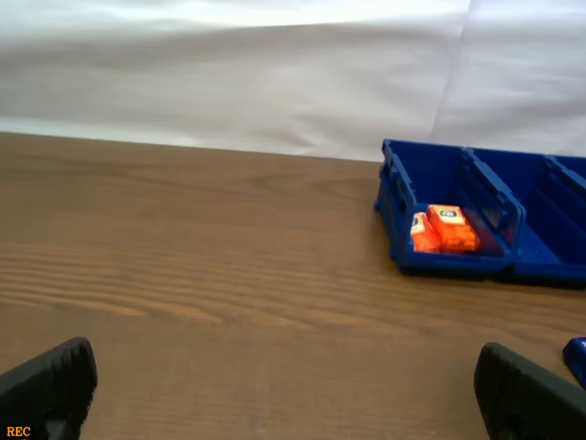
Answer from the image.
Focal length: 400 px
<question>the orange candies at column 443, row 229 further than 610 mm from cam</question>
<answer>No.</answer>
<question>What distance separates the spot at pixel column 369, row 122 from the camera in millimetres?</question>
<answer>593</answer>
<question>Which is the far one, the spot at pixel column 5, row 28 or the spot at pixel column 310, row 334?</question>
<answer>spot at pixel column 5, row 28</answer>
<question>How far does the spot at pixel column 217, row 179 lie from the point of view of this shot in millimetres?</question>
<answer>535</answer>
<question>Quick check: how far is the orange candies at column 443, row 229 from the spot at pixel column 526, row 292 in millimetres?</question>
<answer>97</answer>
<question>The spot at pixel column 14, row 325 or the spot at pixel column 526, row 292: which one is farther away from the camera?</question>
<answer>spot at pixel column 526, row 292</answer>
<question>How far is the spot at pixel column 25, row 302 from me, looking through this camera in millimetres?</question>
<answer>319</answer>
